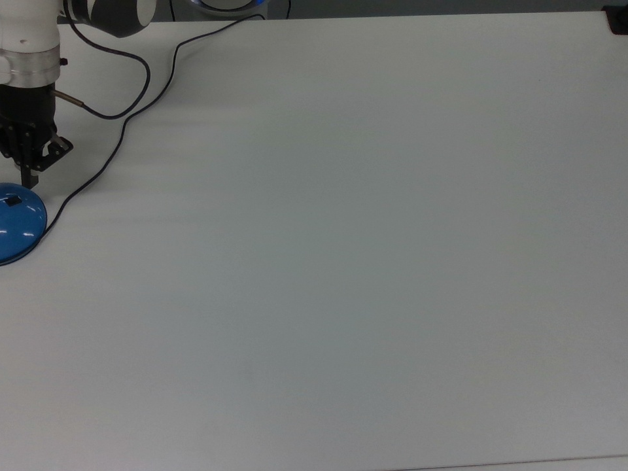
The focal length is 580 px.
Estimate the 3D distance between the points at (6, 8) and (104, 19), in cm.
11.6
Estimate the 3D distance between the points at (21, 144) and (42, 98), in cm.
9.5
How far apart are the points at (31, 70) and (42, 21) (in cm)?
6.0
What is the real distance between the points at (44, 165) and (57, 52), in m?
0.165
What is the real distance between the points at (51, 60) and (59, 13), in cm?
7.6
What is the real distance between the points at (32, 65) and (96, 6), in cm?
10.5
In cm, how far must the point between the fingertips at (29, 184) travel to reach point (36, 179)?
2.1
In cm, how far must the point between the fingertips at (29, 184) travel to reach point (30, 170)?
4.2
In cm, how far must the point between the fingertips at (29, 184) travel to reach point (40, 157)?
5.4
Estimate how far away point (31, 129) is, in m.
0.779
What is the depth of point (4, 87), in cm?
72.5
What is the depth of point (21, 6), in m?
0.645
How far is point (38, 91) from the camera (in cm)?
73.5
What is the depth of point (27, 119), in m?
0.746
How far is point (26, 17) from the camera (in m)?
0.654
